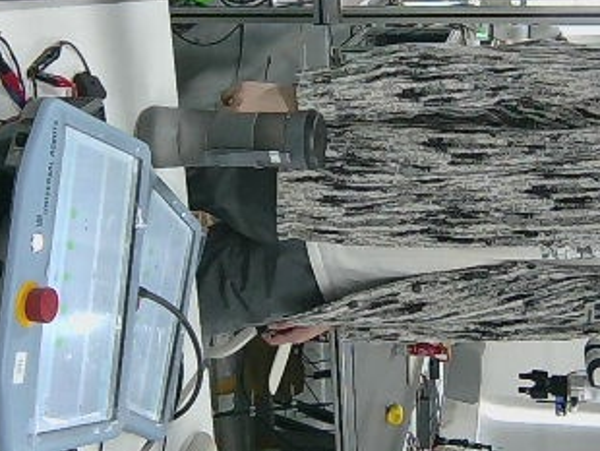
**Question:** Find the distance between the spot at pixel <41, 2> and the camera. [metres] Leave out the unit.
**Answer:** 0.877

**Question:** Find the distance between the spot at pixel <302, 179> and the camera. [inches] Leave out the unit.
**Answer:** 48.2

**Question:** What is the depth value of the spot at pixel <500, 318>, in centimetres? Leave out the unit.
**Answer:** 128.1

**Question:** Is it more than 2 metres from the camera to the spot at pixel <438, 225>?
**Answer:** No.

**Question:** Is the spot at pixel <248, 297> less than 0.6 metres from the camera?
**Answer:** No.

